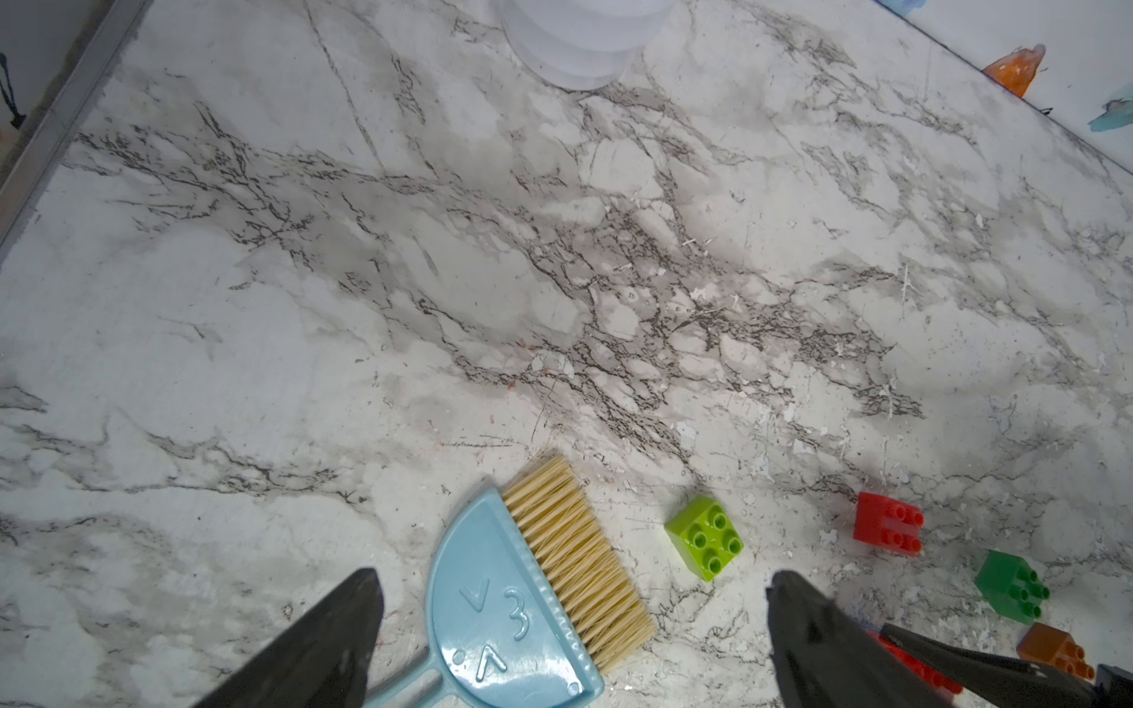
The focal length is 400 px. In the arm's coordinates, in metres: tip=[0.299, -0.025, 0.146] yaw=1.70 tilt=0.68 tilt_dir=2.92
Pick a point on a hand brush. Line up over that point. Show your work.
Hand brush: pixel (537, 615)
Where the gripper would land: (508, 499)
Offset right in the image ≈ 0.018 m
Offset up in the image ≈ -0.058 m
Image right, in the arm's axes = (cos(yaw), sin(yaw)) = (cos(1.70), sin(1.70)) = (-0.129, 0.992)
Image up, in the arm's axes = (-sin(yaw), cos(yaw)) = (-0.992, -0.129)
Move = offset right · image right + offset up · image up = 0.018 · (-0.129, 0.992) + (-0.058) · (-0.992, -0.129) = (0.055, 0.025) m
Target = tip + move = (0.299, -0.025) + (0.055, 0.025) = (0.354, 0.000) m
Length of the move = √(0.055² + 0.025²) = 0.060 m
Already lined up (within 0.02 m)? 0.060 ≥ 0.02, so no
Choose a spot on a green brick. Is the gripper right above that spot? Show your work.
Green brick: pixel (702, 532)
Where the gripper would land: (508, 499)
Offset right in the image ≈ 0.109 m
Offset up in the image ≈ -0.019 m
Image right, in the arm's axes = (cos(yaw), sin(yaw)) = (cos(1.70), sin(1.70)) = (-0.129, 0.992)
Image up, in the arm's axes = (-sin(yaw), cos(yaw)) = (-0.992, -0.129)
Move = offset right · image right + offset up · image up = 0.109 · (-0.129, 0.992) + (-0.019) · (-0.992, -0.129) = (0.005, 0.111) m
Target = tip + move = (0.299, -0.025) + (0.005, 0.111) = (0.304, 0.086) m
Length of the move = √(0.005² + 0.111²) = 0.111 m
Lined up (within 0.02 m)? 0.111 ≥ 0.02, so no
